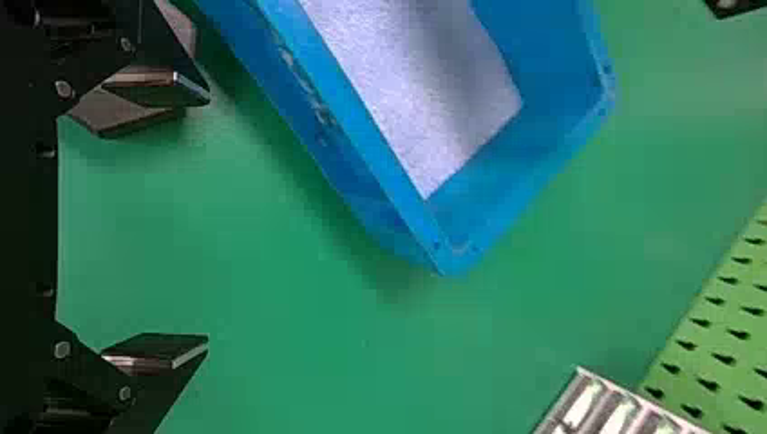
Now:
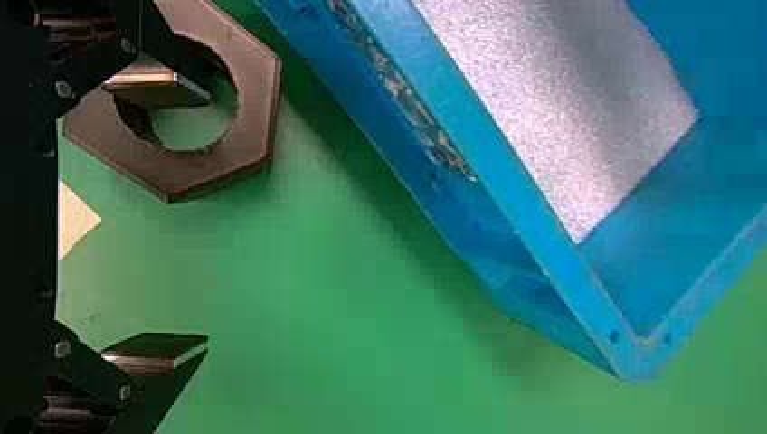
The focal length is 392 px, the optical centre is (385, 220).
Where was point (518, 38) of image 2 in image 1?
[391, 29]
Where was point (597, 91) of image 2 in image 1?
[451, 76]
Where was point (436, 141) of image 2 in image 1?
[321, 104]
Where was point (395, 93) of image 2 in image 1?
[290, 63]
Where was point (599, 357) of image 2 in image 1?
[428, 260]
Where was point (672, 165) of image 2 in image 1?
[501, 136]
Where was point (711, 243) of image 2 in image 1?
[508, 187]
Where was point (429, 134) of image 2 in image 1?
[316, 98]
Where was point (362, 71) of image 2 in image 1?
[264, 43]
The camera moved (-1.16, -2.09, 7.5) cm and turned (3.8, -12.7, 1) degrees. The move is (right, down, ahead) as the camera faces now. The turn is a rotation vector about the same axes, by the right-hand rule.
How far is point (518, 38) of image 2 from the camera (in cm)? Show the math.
Match in image 1: (391, 29)
Lens distortion: small
Without the rotation = (391, 29) rotated by (-3.8, 12.7, -1) degrees = (475, 55)
Parallax in x = 475 - 518 = -43 px
Pixels from centre = 475 - 385 = 90 px
Depth = (focal length * move right - pixels from centre * move ahead) / parallax = (392 * (-1.16) - 90 * 7.5) / (-43) = (-454.72 - 675) / (-43) = -1129.72 / (-43) = 26.3 cm
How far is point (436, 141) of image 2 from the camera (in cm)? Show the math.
Match in image 1: (321, 104)
Lens distortion: small
Without the rotation = (321, 104) rotated by (-3.8, 12.7, -1) degrees = (407, 133)
Parallax in x = 407 - 436 = -29 px
Pixels from centre = 407 - 385 = 22 px
Depth = (focal length * move right - pixels from centre * move ahead) / parallax = (392 * (-1.16) - 22 * 7.5) / (-29) = (-454.72 - 165) / (-29) = -619.72 / (-29) = 21.4 cm
